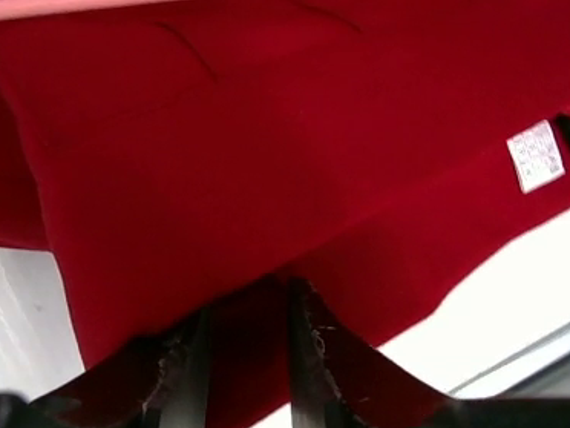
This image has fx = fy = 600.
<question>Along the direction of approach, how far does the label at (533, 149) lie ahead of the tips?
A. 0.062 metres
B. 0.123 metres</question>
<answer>A. 0.062 metres</answer>
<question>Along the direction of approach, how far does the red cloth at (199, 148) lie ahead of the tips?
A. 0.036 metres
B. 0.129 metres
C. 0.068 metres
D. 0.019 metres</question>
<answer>D. 0.019 metres</answer>
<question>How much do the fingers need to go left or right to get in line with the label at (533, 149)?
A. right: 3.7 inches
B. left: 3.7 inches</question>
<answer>A. right: 3.7 inches</answer>
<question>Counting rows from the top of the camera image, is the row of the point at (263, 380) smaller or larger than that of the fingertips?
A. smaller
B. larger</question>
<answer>B. larger</answer>
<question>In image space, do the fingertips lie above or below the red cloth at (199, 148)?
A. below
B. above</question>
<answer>A. below</answer>
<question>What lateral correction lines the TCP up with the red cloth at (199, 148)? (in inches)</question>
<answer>left: 0.4 inches</answer>
